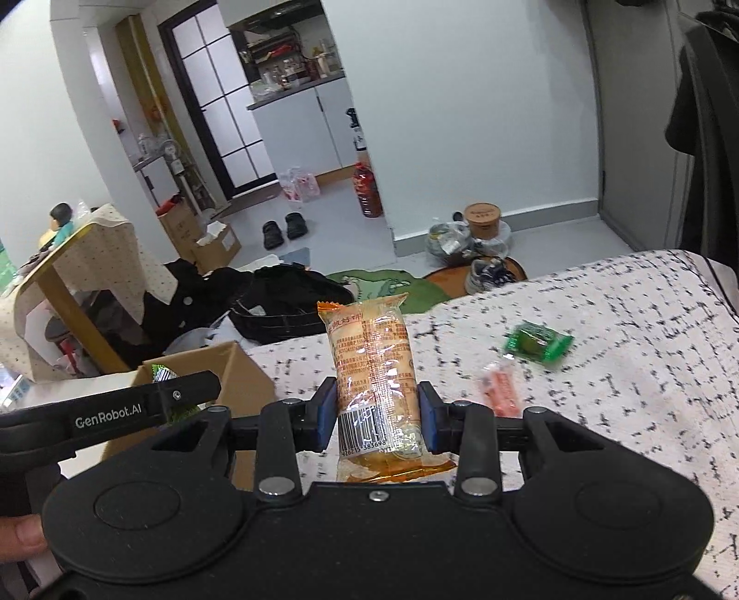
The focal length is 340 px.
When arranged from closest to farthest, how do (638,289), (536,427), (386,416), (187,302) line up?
(536,427) < (386,416) < (638,289) < (187,302)

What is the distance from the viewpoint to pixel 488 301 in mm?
398

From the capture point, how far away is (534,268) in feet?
3.736

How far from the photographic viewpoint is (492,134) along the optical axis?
3.671 feet

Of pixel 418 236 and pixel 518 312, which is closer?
pixel 518 312

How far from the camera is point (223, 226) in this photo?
5.917 feet

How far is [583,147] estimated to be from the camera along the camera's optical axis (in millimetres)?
1100

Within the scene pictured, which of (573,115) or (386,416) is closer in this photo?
(386,416)

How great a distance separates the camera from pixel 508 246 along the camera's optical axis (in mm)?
1261

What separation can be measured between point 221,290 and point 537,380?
4.446 ft

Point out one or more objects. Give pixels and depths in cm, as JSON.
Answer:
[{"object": "pink packet", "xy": [501, 390], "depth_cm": 28.2}, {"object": "small green packet", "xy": [538, 344], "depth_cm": 29.7}, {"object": "long orange cracker pack", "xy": [374, 369], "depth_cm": 13.7}, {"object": "speckled cloth", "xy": [624, 393], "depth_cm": 24.7}]

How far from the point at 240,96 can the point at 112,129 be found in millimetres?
1528

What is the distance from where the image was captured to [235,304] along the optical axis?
104.3 centimetres

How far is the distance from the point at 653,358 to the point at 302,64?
271.9 centimetres

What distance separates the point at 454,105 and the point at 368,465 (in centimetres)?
124.5

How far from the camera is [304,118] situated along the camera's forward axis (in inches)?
82.79

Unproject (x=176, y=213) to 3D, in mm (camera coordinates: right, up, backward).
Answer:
(-1126, 505, -1637)

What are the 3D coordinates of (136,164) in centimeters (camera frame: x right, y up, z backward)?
(-193.6, 111.8, -208.3)
